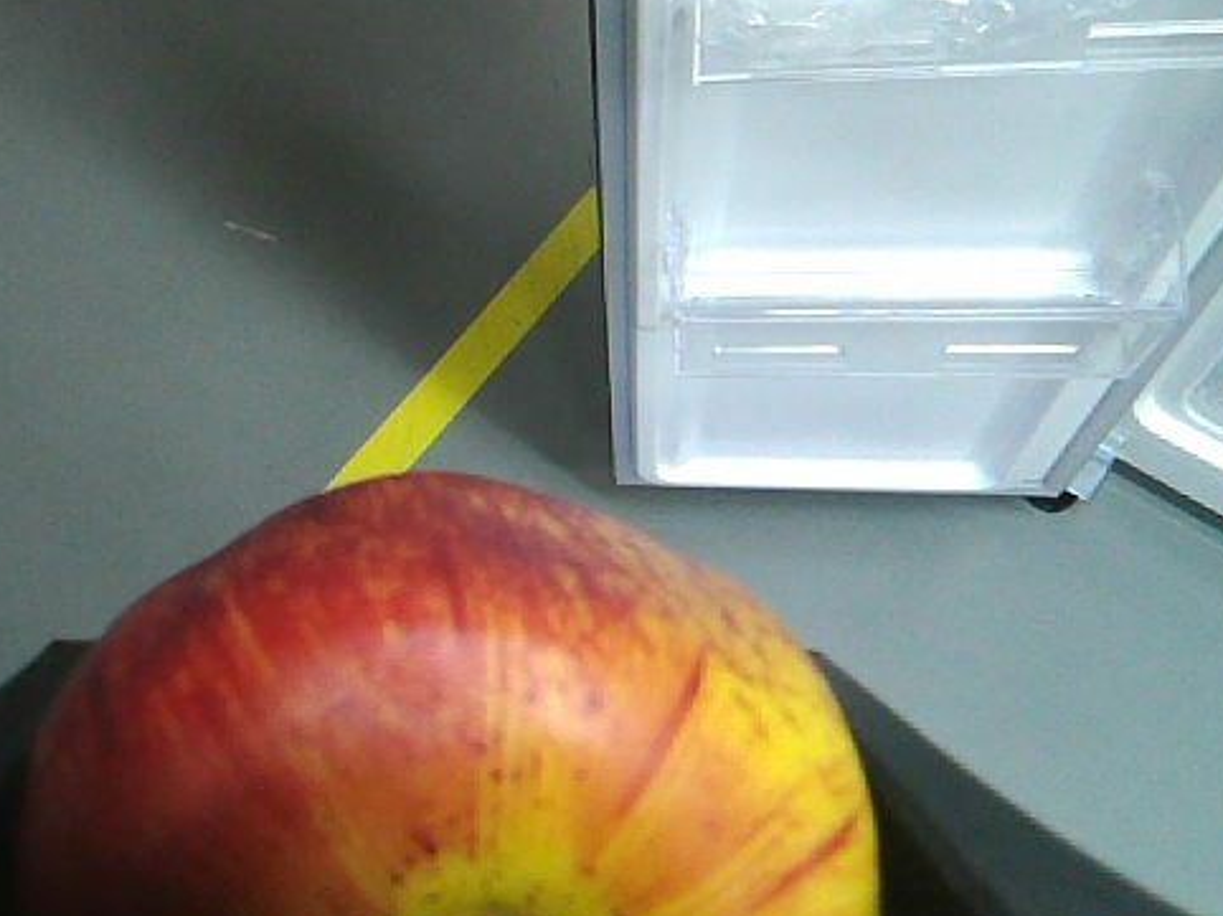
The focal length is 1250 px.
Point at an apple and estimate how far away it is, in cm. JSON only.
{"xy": [450, 780], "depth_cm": 8.6}
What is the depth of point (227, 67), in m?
1.559
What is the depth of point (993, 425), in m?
1.016
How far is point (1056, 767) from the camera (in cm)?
106.4
